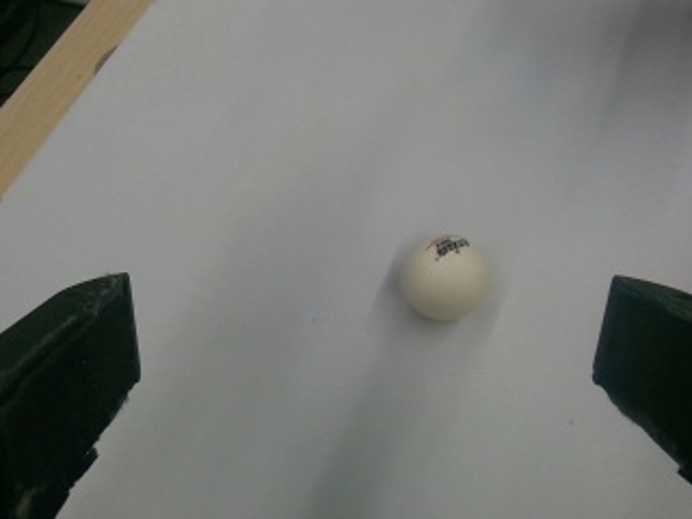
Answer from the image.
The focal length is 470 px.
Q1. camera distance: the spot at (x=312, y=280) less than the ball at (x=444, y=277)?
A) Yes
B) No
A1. B

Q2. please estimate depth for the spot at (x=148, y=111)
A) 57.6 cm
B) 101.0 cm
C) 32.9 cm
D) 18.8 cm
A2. C

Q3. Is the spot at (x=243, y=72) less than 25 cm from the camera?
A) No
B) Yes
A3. A

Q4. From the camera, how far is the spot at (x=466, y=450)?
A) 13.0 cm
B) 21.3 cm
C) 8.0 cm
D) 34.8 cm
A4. B

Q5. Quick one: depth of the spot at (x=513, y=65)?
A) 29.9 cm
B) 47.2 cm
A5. A

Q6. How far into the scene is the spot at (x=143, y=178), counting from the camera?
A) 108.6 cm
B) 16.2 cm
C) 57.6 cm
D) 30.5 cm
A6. D

